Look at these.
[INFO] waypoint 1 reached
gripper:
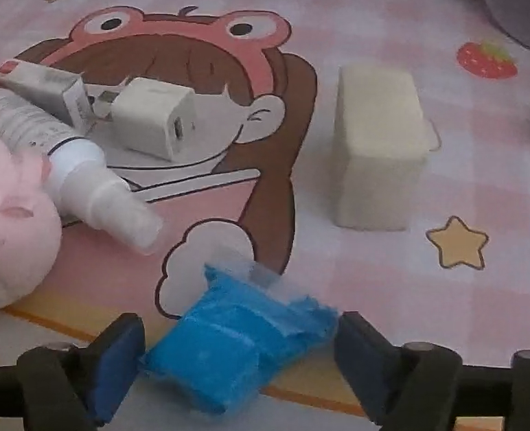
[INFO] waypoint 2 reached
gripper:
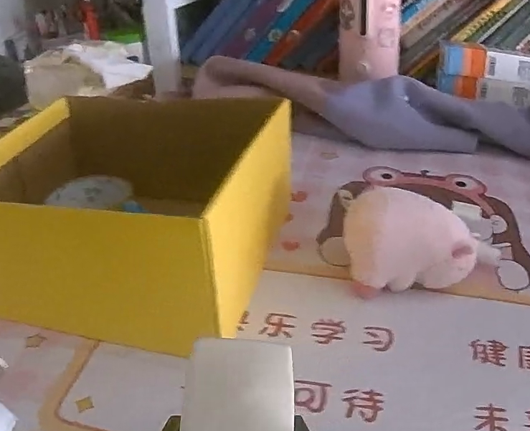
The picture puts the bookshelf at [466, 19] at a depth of 71.5 cm.
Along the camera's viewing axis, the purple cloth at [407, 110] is 64.1 cm out.
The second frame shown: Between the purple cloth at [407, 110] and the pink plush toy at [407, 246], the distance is 29.8 cm.
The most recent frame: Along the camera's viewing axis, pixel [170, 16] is 75.4 cm out.
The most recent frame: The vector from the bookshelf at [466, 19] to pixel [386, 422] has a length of 62.3 cm.
